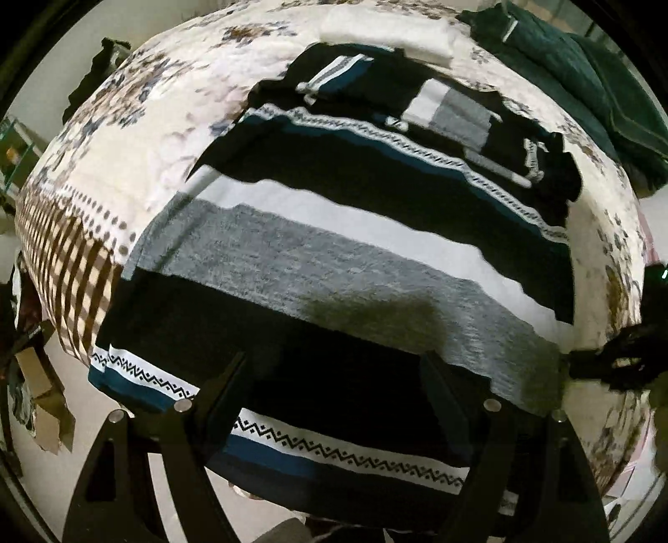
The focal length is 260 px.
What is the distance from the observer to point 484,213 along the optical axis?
204 millimetres

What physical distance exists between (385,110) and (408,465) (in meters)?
0.32

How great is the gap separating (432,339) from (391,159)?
16.5 centimetres

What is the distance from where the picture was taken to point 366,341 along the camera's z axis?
6.44 inches

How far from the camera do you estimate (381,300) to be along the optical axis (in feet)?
0.57

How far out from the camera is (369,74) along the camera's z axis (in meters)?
0.25

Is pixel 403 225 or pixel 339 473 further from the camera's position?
pixel 403 225

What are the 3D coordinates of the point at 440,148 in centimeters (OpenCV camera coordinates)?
(11.1, -14.0, 22.8)

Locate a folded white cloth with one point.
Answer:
(388,29)

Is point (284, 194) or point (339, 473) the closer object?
point (339, 473)

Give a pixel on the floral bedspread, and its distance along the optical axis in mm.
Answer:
[166, 125], 229 mm

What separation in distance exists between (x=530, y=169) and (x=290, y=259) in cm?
31.0

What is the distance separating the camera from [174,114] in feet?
0.77

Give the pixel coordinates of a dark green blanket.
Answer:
(585, 75)

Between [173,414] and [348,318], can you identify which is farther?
[348,318]

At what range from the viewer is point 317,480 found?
0.404 ft

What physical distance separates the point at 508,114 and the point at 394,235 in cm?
33.5

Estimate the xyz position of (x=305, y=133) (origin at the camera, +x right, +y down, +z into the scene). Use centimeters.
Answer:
(-3.0, -14.5, 22.1)

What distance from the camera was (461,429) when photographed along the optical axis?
0.07 m

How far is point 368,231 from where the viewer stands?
0.628 feet

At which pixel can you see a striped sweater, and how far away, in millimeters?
[334,267], 175 millimeters

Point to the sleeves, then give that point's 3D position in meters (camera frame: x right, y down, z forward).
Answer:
(451, 109), at (0.148, -0.220, 0.247)
